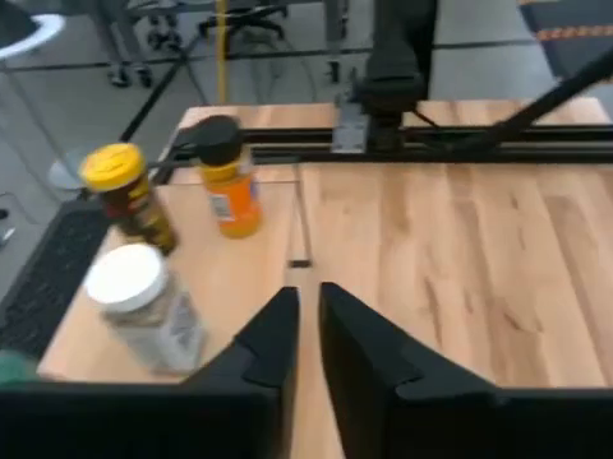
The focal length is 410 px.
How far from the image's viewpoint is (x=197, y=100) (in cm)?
235.6

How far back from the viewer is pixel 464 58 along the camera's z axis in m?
2.347

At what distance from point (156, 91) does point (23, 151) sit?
824 mm

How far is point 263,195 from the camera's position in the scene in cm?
44.2

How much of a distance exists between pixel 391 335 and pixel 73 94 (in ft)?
9.985

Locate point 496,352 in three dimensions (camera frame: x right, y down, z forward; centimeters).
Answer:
(20.2, 13.2, 45.8)

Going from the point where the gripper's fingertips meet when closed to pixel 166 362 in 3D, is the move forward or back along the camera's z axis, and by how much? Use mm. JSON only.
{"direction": "forward", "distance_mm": 177}

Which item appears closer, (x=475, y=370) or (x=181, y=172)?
(x=475, y=370)

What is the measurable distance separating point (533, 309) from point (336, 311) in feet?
1.572

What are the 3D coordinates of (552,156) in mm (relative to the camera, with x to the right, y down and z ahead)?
(366, -110, 647)

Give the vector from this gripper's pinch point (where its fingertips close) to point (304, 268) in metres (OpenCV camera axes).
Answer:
(-0.005, 0.032, 0.446)

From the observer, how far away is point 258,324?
79 mm

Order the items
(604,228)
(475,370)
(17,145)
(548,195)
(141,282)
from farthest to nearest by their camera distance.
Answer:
(17,145)
(548,195)
(604,228)
(475,370)
(141,282)

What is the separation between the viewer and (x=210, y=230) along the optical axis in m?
0.414

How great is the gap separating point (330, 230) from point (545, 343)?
290mm

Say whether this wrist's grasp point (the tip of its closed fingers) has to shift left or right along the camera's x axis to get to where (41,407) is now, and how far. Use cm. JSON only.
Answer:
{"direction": "left", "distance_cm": 2.4}

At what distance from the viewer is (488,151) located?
661mm

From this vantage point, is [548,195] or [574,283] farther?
[548,195]

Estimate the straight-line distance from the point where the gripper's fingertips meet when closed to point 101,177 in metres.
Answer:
0.271

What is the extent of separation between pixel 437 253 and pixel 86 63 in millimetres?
3120

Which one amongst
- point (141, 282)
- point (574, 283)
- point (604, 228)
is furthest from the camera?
point (604, 228)

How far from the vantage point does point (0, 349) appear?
2.189 feet

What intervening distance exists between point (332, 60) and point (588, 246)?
2.042 meters

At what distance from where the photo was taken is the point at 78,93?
256.5 centimetres

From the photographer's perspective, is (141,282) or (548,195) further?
(548,195)

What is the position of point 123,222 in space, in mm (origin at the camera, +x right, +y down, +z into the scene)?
(-160, -6, 350)

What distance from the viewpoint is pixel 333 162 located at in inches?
27.72
